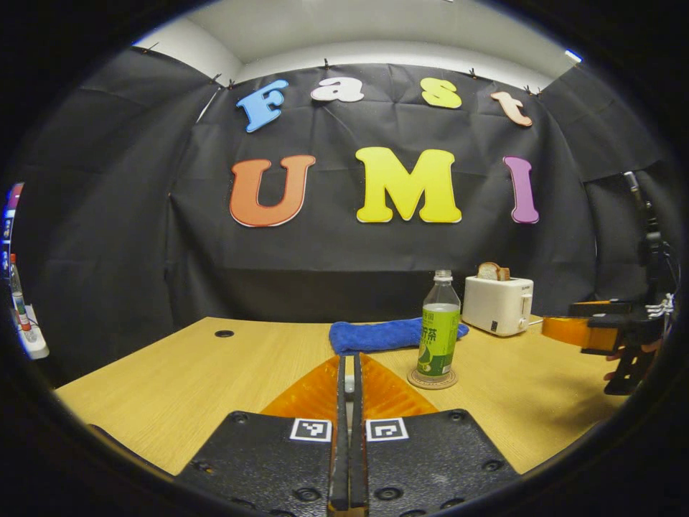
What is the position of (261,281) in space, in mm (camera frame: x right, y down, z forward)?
(-261, 82, 683)

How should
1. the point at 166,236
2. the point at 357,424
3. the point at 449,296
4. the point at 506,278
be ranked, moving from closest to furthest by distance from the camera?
the point at 357,424 < the point at 449,296 < the point at 506,278 < the point at 166,236

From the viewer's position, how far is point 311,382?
111mm

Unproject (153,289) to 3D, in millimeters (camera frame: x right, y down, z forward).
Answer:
(-674, 118, 590)

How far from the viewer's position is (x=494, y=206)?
64.3 cm

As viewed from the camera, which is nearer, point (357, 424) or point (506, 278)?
point (357, 424)

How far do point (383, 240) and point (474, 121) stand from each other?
2.314 ft

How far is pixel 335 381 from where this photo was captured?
0.111 meters

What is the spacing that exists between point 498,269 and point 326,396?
0.569m

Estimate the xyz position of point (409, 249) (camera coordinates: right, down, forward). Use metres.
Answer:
(0.196, -0.031, 0.673)

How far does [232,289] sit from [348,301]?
15.01 inches

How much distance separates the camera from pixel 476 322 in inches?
20.65

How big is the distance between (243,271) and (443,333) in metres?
0.614

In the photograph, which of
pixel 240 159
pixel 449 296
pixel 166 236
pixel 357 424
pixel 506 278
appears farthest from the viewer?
pixel 240 159

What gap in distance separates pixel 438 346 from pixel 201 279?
0.762 meters

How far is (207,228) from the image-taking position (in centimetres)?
69.2

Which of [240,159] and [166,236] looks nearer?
[166,236]

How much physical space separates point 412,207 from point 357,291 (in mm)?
340

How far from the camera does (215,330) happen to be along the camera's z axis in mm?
538

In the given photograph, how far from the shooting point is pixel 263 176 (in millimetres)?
722

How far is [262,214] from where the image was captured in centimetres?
70.3

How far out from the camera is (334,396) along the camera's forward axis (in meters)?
0.095

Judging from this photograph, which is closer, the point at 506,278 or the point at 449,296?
the point at 449,296
